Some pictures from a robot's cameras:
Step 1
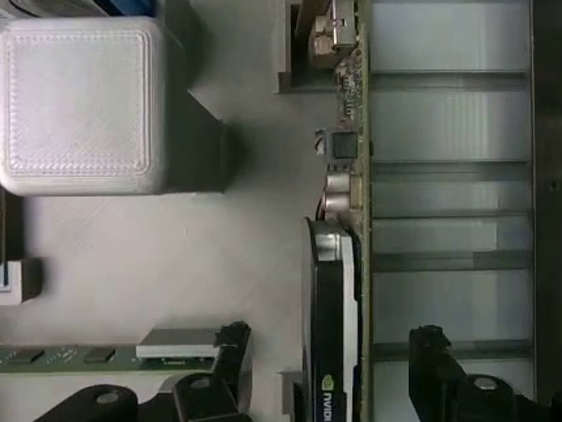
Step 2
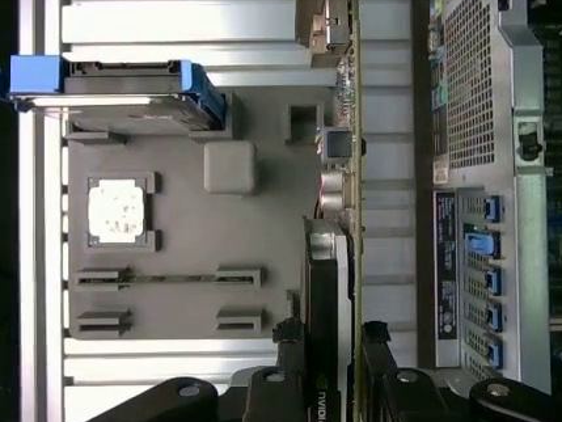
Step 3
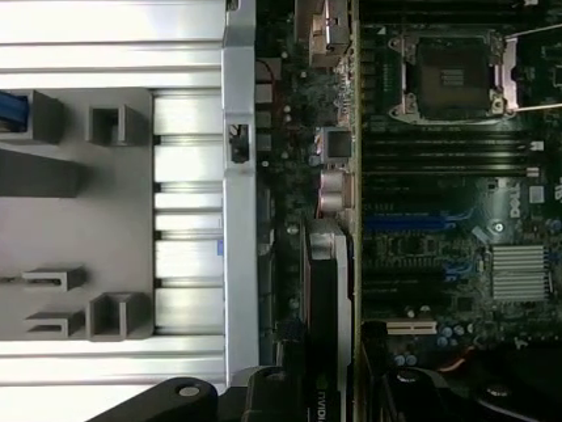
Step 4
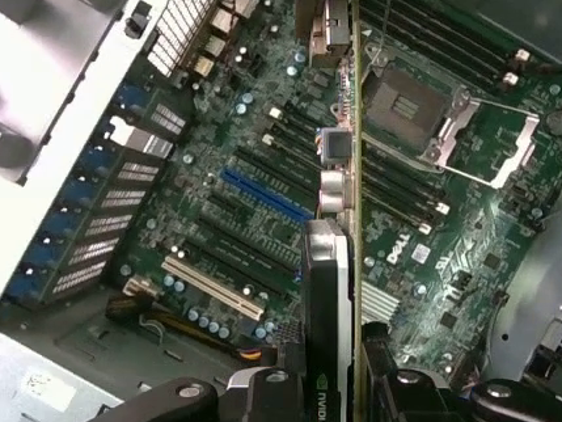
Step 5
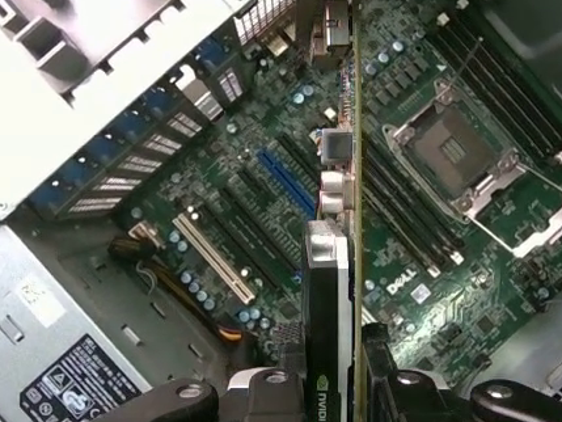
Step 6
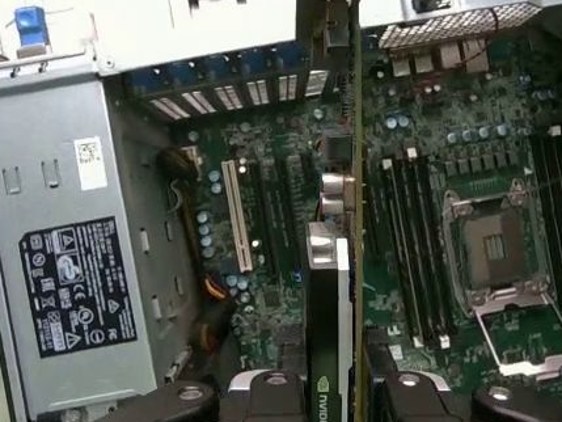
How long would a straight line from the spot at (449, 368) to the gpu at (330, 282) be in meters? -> About 0.326 m.
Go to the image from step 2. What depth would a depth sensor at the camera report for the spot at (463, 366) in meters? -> About 0.402 m.
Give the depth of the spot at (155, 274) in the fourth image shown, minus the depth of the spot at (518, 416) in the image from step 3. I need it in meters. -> 0.322 m.
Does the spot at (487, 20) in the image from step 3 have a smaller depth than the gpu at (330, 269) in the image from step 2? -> Nope.
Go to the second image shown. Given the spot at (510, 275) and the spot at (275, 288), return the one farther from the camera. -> The spot at (275, 288).
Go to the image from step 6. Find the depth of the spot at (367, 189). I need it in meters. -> About 0.410 m.
